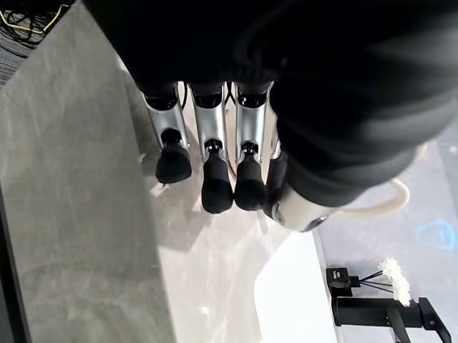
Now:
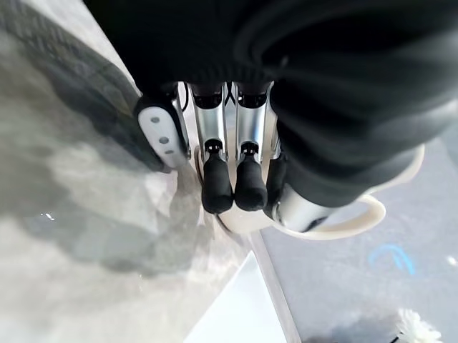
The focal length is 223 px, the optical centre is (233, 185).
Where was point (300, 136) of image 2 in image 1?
on the gripper
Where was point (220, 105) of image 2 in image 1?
on the gripper
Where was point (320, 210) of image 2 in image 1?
on the gripper
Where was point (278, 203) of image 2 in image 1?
on the gripper
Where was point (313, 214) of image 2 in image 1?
on the gripper
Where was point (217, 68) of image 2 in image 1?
on the gripper
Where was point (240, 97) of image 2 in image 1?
on the gripper
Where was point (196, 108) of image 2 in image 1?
on the gripper
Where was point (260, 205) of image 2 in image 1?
on the gripper
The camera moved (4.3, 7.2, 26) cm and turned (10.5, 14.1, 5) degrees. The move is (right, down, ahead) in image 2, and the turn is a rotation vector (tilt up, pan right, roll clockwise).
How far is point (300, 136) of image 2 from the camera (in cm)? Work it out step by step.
Match in image 1: it moves with the camera, so can't triangulate
Estimated depth ≈ 6.5 cm
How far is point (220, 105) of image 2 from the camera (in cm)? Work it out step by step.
Match in image 1: it moves with the camera, so can't triangulate
Estimated depth ≈ 12.3 cm
